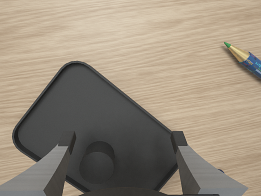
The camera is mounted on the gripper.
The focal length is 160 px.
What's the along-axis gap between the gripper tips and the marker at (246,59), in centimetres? About 9.2 centimetres.
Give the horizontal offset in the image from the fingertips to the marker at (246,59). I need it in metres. About 0.148 metres right.
